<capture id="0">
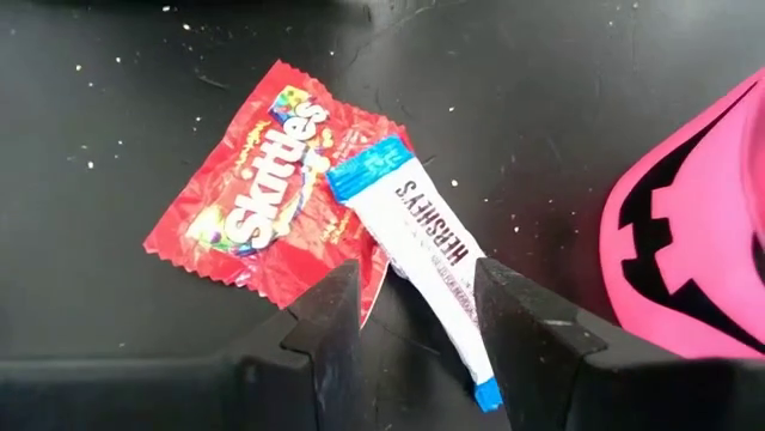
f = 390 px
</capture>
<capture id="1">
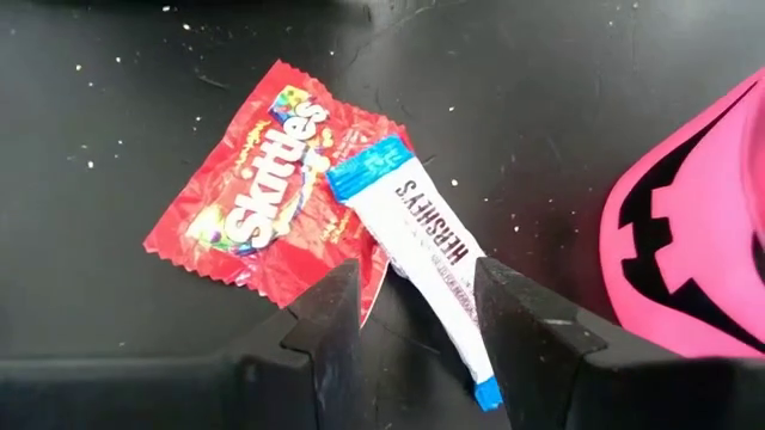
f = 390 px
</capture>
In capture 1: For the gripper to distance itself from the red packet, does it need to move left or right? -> right
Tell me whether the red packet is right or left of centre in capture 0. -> left
